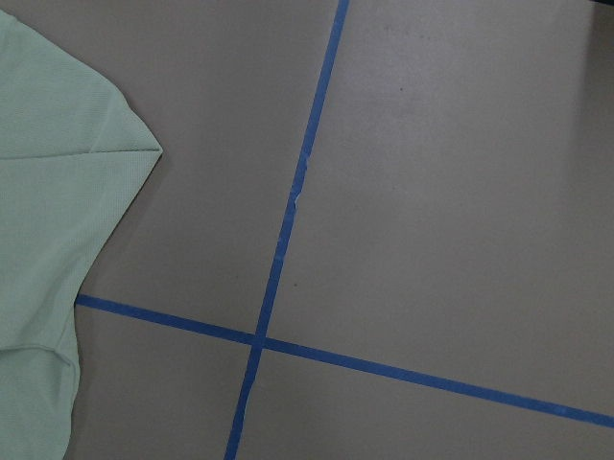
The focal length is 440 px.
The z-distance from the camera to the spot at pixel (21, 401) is 39.1 cm.
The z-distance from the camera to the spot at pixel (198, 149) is 42.4 cm.
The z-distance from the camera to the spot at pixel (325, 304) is 40.8 cm.
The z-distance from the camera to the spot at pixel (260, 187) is 42.0 cm.
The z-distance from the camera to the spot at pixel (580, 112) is 43.2 cm.
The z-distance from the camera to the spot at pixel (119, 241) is 41.3 cm.
